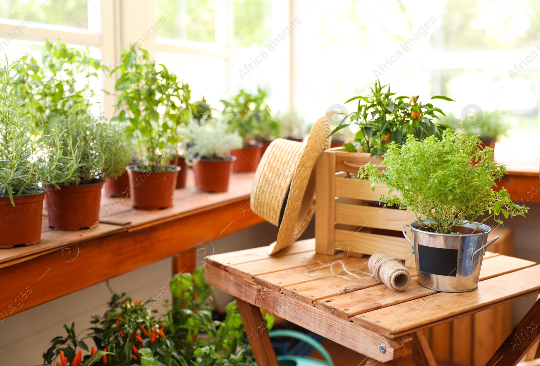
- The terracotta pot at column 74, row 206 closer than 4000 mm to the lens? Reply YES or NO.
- YES
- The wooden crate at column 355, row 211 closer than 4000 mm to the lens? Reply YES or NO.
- YES
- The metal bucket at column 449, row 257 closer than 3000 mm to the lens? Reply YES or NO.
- YES
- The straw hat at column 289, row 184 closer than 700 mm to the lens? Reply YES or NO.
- NO
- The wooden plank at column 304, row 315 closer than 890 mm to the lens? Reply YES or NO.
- NO
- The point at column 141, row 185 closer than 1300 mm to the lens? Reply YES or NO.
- NO
